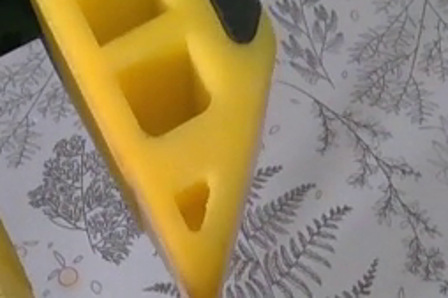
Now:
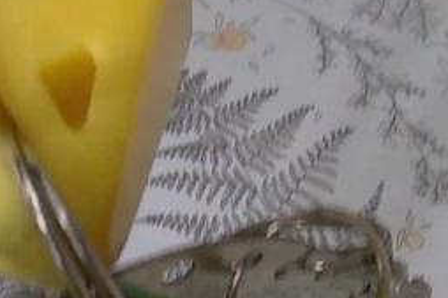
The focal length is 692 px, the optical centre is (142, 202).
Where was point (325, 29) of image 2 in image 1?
[327, 110]
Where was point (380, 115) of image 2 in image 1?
[376, 194]
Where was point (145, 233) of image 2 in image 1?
out of view
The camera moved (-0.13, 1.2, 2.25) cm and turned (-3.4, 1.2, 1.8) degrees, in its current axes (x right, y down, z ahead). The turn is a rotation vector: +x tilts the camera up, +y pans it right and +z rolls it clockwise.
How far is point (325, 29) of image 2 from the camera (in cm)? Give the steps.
Same point in image 1: (327, 110)
Lens distortion: small
Corrected for the turn = (327, 110) rotated by (3.4, -1.2, -1.8) degrees = (310, 63)
Shift in y = 63 - 29 = 34 px
Pixels from centre = 63 - 202 = -139 px
Depth = (focal length * move down - pixels from centre * move ahead) / shift = (692 * 1.2 - (-139) * 2.25) / 34 = (830.4 - (-312.75)) / 34 = 1143.15 / 34 = 33.6 cm
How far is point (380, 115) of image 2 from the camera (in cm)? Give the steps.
Same point in image 1: (376, 194)
Lens distortion: small
Corrected for the turn = (376, 194) rotated by (3.4, -1.2, -1.8) degrees = (360, 146)
Shift in y = 146 - 115 = 31 px
Pixels from centre = 146 - 202 = -56 px
Depth = (focal length * move down - pixels from centre * move ahead) / shift = (692 * 1.2 - (-56) * 2.25) / 31 = (830.4 - (-126)) / 31 = 956.4 / 31 = 30.9 cm
